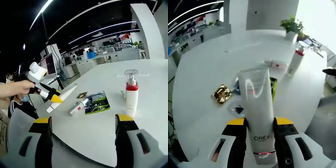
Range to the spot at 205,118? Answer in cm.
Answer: 18.9
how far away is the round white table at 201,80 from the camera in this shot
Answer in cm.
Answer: 29.1
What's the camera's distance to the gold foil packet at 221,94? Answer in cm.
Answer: 24.4
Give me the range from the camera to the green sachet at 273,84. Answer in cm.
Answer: 28.0
